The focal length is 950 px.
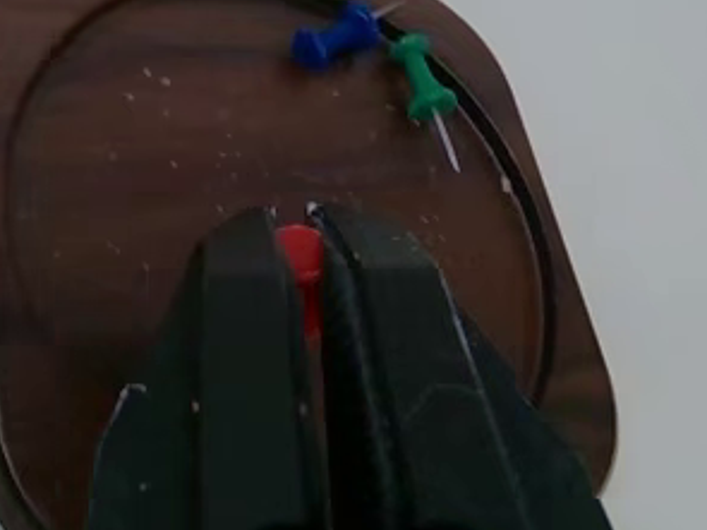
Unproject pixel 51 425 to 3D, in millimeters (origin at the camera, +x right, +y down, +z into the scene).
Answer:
(-33, 18, 103)

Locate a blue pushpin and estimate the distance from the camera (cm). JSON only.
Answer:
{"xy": [336, 37], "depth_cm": 14.6}

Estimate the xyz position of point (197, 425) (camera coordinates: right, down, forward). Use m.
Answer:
(-0.011, 0.011, 0.066)

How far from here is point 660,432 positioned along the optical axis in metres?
0.163

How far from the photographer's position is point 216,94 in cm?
13.4

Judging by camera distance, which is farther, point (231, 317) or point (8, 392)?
point (8, 392)

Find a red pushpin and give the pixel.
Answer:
(295,255)

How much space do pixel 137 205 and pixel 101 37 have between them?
0.082 ft

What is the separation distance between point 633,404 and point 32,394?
100 millimetres

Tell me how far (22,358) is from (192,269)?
0.106ft

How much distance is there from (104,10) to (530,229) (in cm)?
7.4

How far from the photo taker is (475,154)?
15.6 cm

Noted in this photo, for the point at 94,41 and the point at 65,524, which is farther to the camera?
the point at 94,41

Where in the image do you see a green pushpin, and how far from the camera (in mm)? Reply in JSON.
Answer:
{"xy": [418, 77], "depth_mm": 151}

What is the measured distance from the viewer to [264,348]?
0.071 metres

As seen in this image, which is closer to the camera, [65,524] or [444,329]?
[444,329]

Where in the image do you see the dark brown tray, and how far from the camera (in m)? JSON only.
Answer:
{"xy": [113, 133], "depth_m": 0.121}

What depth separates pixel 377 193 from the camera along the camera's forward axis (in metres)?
0.143

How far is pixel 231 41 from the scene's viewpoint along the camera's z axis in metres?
0.138

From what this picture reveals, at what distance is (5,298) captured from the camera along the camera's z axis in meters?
0.105

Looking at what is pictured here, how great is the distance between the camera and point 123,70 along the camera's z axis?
0.125 meters
